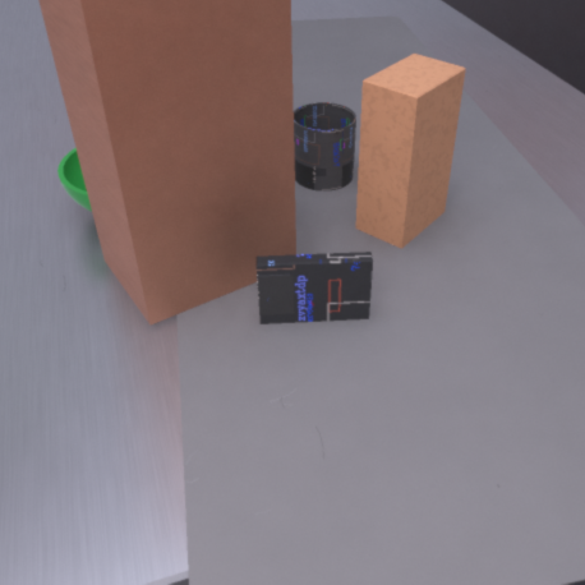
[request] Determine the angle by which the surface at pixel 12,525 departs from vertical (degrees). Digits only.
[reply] 90
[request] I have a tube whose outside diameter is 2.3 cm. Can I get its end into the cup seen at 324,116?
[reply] yes
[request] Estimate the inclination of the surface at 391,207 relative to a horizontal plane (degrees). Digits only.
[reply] 90
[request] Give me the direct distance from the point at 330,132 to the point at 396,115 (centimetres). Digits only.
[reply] 8.3
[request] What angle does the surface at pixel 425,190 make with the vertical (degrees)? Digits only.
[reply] 0
